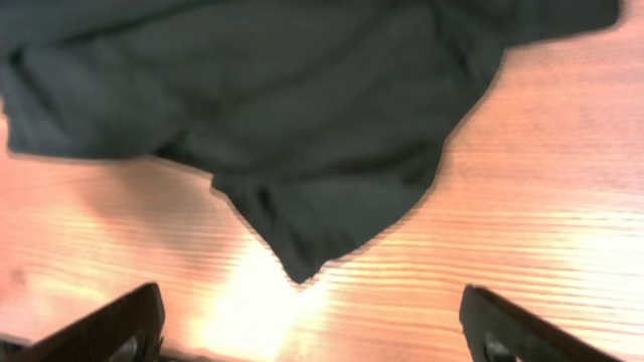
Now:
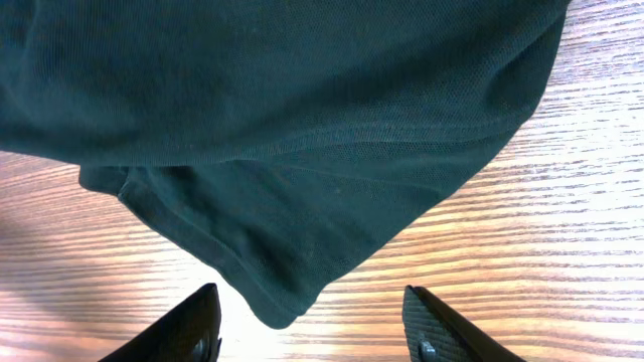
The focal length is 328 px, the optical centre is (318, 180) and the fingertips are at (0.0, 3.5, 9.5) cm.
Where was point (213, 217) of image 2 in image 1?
[273, 217]
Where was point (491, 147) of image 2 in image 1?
[410, 194]
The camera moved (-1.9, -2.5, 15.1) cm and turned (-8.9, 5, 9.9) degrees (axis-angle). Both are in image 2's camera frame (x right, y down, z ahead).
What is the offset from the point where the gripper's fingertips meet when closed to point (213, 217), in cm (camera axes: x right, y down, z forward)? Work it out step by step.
Same point in image 1: (273, 217)
Lens distortion: small
Without the rotation = (273, 217) rotated by (8.9, -5, -9.9) degrees = (247, 176)
Shift in y = 176 - 217 = -41 px
Pixels from centre = 176 - 180 = -4 px
Depth = (focal length * move down - pixels from centre * move ahead) / shift = (328 * (-2.5) - (-4) * 15.1) / (-41) = (-820 - (-60.4)) / (-41) = -759.6 / (-41) = 18.5 cm
Right of the camera = (x - centre x) * depth / focal length = (213 - 318) * 18.5 / 328 = -5.9 cm
Down from the camera = (y - centre y) * depth / focal length = (217 - 180) * 18.5 / 328 = 2.1 cm
Offset = (right, down, depth) - fingertips = (-5.9, 2.1, 18.5) - (0.0, 3.5, 9.5) = (-5.9, -1.4, 9.0) cm
Is that point where the fingertips would close? no
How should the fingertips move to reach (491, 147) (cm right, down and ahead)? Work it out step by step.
Same point in image 1: (410, 194)
Lens distortion: small
Without the rotation = (410, 194) rotated by (8.9, -5, -9.9) degrees = (377, 130)
Shift in x = 377 - 491 = -114 px
Pixels from centre = 377 - 318 = 59 px
Depth = (focal length * move right - pixels from centre * move ahead) / shift = (328 * (-1.9) - 59 * 15.1) / (-114) = (-623.2 - 890.9) / (-114) = -1514.1 / (-114) = 13.3 cm
Right of the camera = (x - centre x) * depth / focal length = (491 - 318) * 13.3 / 328 = 7.0 cm
Down from the camera = (y - centre y) * depth / focal length = (147 - 180) * 13.3 / 328 = -1.3 cm
Offset = (right, down, depth) - fingertips = (7.0, -1.3, 13.3) - (0.0, 3.5, 9.5) = (7.0, -4.8, 3.8) cm
Is that point where the fingertips would close? no
